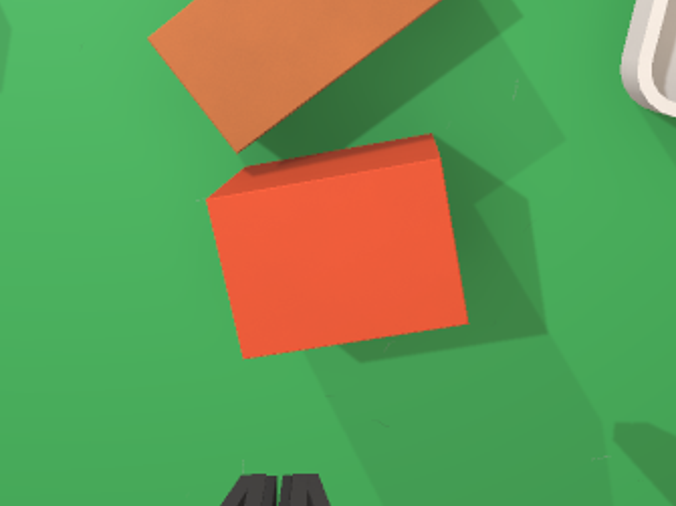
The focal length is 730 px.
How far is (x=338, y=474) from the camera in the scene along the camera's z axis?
323 millimetres

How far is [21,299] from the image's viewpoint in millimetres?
311

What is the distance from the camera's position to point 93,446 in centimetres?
32.8

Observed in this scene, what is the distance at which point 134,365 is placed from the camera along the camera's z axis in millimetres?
316

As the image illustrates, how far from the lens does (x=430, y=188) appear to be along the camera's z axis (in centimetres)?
22.2

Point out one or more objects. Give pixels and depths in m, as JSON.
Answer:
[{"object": "block", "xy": [338, 246], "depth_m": 0.230}]

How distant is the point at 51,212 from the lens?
0.981ft

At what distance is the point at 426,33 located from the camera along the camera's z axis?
0.873 feet
